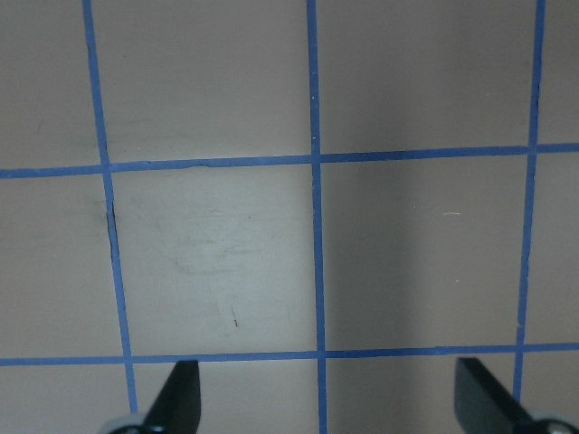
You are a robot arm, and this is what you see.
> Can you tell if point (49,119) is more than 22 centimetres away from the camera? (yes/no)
Yes
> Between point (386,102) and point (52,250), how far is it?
42.5 centimetres
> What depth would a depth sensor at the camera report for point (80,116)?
46.9 centimetres
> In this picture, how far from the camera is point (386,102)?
45.9 centimetres
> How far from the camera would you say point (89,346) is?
51.9 centimetres
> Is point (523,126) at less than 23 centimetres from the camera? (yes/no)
No
